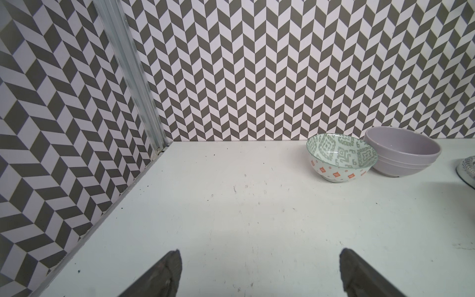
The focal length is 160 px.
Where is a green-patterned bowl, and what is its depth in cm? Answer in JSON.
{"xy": [341, 159], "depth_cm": 35.2}
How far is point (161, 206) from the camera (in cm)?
28.7
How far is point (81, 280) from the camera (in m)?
0.203
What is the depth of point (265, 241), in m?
0.229
